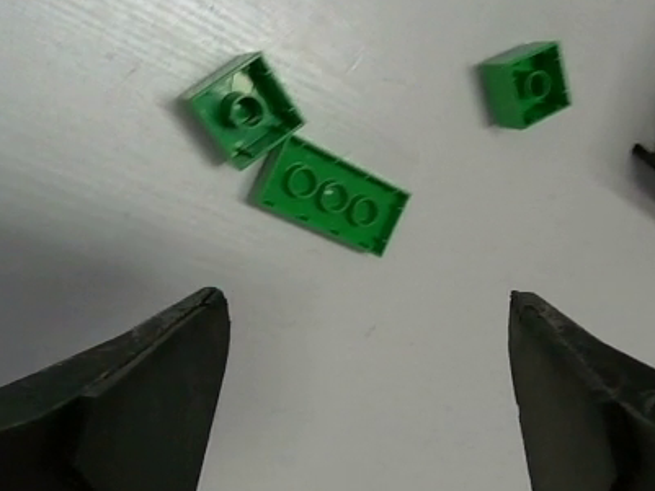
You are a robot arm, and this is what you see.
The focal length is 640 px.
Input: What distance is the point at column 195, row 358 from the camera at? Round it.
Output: That's 13 centimeters.
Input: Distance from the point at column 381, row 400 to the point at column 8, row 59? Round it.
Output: My estimate is 22 centimeters.
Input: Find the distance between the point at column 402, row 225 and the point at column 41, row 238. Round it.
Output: Approximately 15 centimeters.
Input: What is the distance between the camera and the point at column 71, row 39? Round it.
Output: Somewhere near 23 centimeters.
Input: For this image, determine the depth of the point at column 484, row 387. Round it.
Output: It's about 35 centimeters away.
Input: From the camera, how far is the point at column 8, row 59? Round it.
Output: Depth: 22 centimeters.
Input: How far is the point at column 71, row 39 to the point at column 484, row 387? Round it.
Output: Estimated: 26 centimeters.
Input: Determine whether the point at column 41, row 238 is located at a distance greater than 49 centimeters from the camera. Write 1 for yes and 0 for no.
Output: 0
